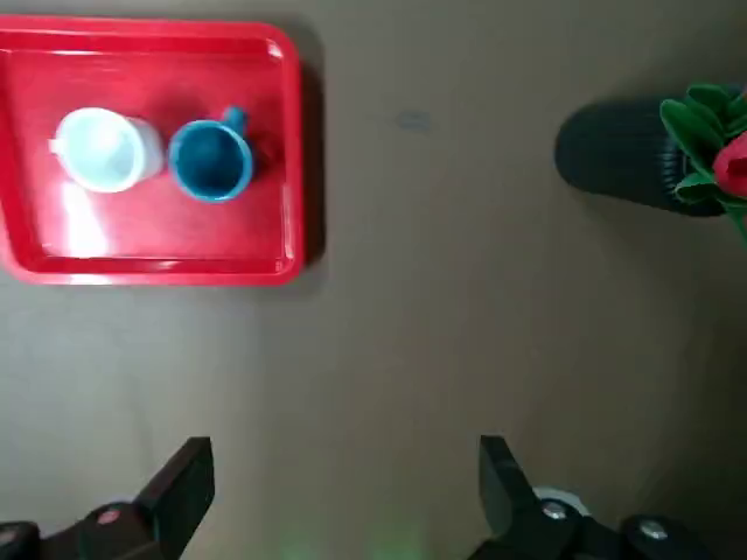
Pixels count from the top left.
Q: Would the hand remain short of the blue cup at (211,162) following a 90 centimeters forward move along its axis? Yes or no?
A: no
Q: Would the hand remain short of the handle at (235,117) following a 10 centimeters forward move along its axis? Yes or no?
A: yes
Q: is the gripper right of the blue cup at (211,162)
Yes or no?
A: yes
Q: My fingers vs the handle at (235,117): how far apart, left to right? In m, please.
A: 0.127 meters to the left
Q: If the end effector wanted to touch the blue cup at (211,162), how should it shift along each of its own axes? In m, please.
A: 0.168 meters to the left; 0.143 meters up; 0.345 meters forward
